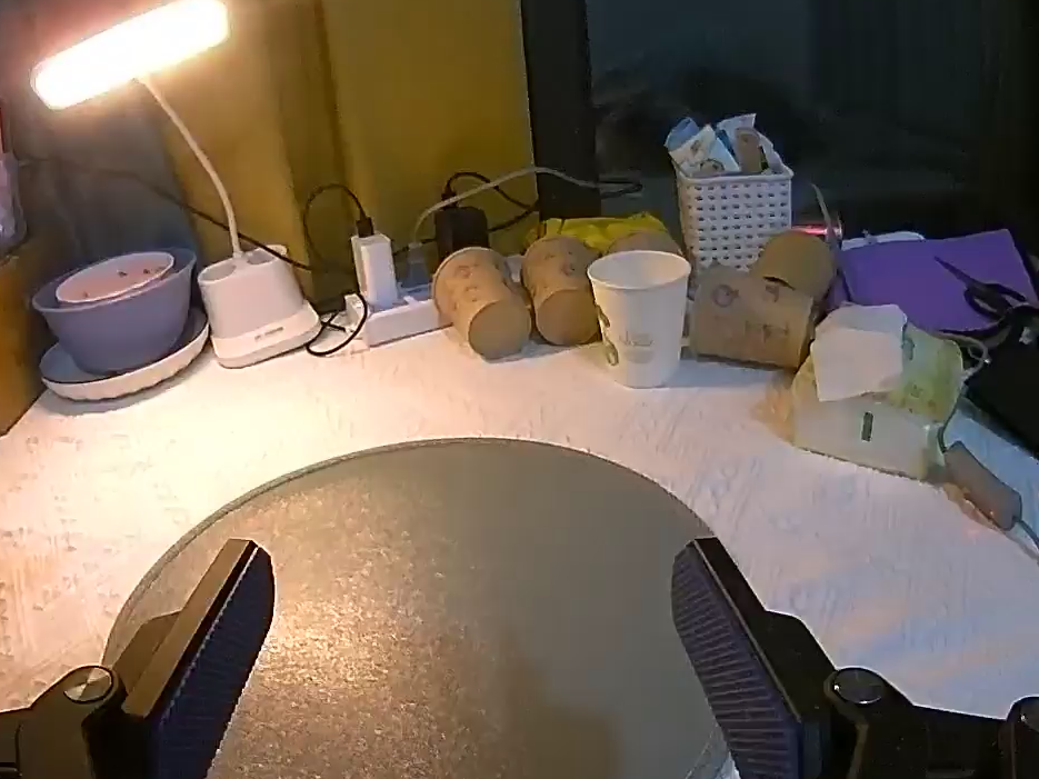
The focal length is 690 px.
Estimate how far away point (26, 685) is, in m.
0.27
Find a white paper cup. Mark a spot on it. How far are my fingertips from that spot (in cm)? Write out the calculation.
Where the fingertips would meet: at (476, 554), depth ≈ 12.9 cm
White paper cup: at (650, 327), depth ≈ 45.8 cm
Ahead = object depth - fingertip depth = 45.8 - 12.9 = 32.9 cm
Right of the fingertips ≈ 12.2 cm
Down from the fingertips ≈ -6.3 cm
Total distance = √(ahead² + right² + down²) = √(32.9² + 12.2² + (-6.3)²) = 35.7 cm
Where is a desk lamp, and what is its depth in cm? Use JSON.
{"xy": [261, 317], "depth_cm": 63.2}
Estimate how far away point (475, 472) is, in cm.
41.6
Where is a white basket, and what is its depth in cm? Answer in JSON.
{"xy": [731, 217], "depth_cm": 56.1}
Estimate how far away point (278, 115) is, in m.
0.57
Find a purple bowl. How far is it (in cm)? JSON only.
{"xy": [120, 332], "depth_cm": 54.7}
